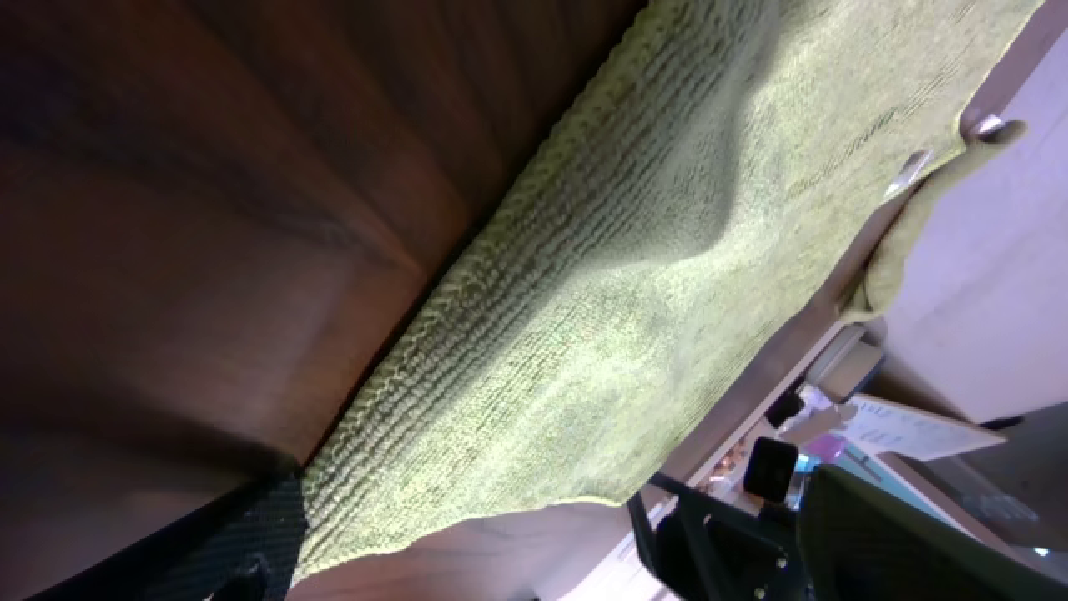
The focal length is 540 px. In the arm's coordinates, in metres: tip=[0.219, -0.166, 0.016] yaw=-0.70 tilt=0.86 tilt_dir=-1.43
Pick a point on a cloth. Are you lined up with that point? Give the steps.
Cloth: pixel (691, 201)
Going straight down, the gripper lands at: (439, 381)
Offset right in the image: about 0.073 m
Offset up in the image: about 0.004 m
Image right, in the arm's axes = (cos(yaw), sin(yaw)) = (cos(-0.70), sin(-0.70)) = (0.765, -0.644)
Image up, in the arm's axes = (-sin(yaw), cos(yaw)) = (0.644, 0.765)
Move = offset right * image right + offset up * image up = 0.073 * (0.765, -0.644) + 0.004 * (0.644, 0.765) = (0.058, -0.044) m
New position = tip + move = (0.219, -0.166) + (0.058, -0.044) = (0.277, -0.210) m
Distance to move = sqrt(0.058^2 + (-0.044)^2) = 0.073 m
Lined up (within 0.02 m)? 0.073 >= 0.02, so no
